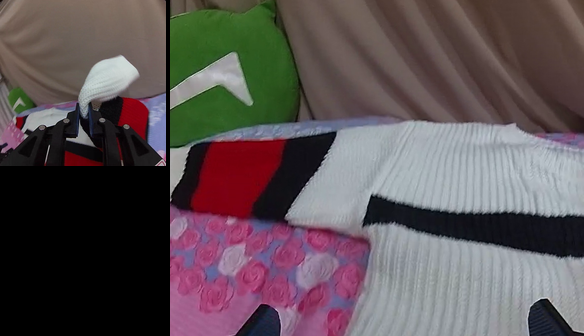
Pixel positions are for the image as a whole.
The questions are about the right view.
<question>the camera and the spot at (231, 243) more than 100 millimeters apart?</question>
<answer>yes</answer>
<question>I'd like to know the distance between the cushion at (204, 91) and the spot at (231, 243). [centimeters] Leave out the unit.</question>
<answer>32.3</answer>
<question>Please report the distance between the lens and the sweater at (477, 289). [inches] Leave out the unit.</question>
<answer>8.0</answer>
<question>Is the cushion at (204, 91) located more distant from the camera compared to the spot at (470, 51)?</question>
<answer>yes</answer>
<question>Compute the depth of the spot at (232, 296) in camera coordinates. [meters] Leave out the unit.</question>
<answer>0.216</answer>
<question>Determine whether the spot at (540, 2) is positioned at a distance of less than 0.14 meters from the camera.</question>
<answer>no</answer>
